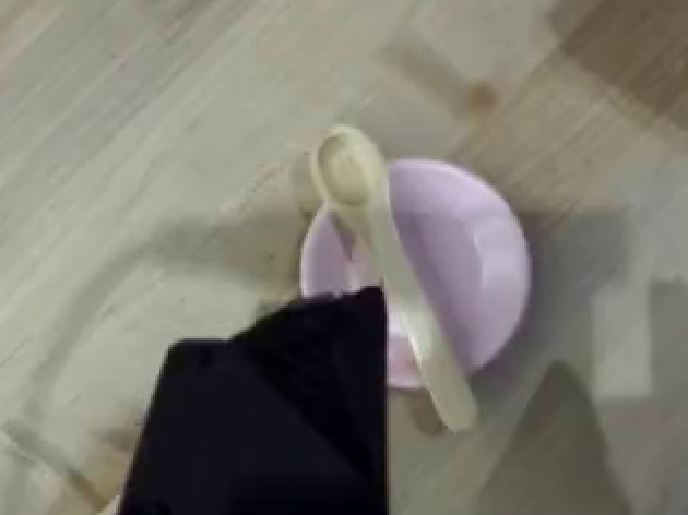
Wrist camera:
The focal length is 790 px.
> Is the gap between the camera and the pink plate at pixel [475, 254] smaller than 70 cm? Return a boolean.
true
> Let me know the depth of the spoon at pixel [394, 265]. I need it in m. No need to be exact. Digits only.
0.27
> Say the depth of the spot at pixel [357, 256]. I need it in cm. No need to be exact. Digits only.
28
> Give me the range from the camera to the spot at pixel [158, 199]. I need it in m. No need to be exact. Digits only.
0.29
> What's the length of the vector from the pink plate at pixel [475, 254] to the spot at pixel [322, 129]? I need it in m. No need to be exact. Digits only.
0.07
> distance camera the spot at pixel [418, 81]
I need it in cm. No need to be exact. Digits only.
29
